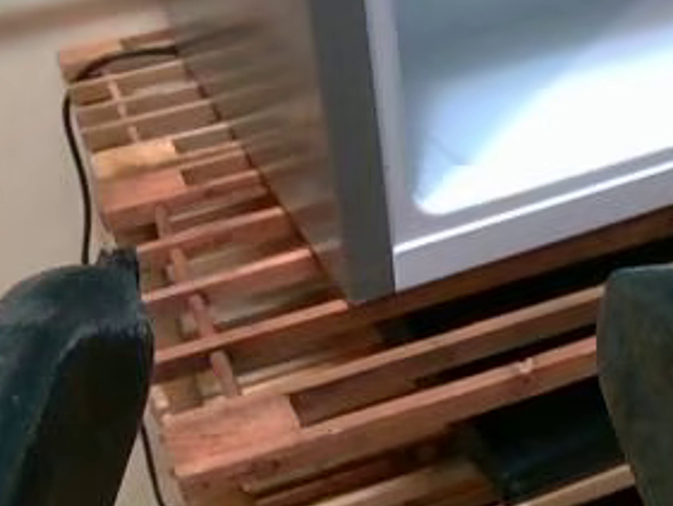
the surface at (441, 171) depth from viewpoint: 0.46 m
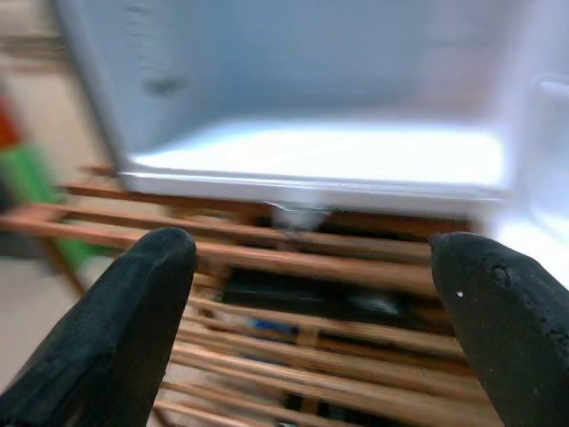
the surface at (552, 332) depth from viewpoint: 0.06 m
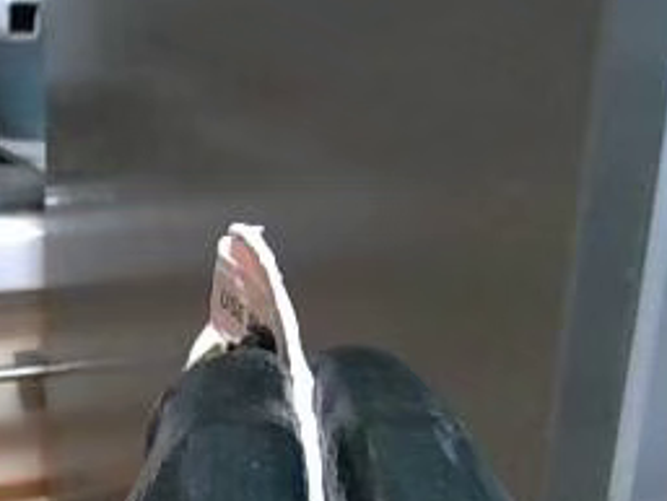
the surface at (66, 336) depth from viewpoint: 0.57 m
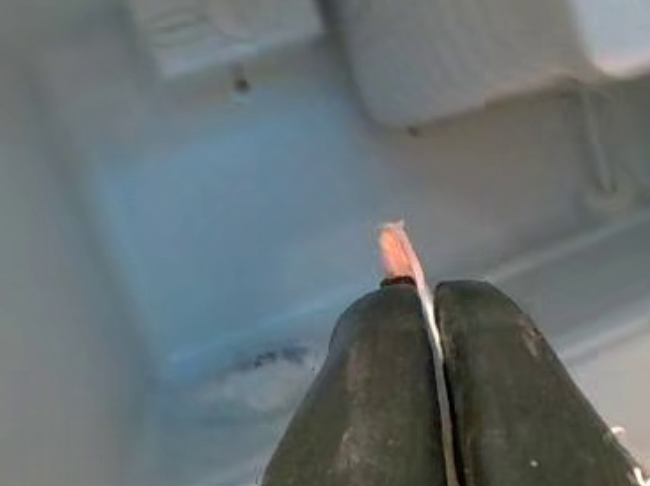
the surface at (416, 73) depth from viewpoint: 0.30 m
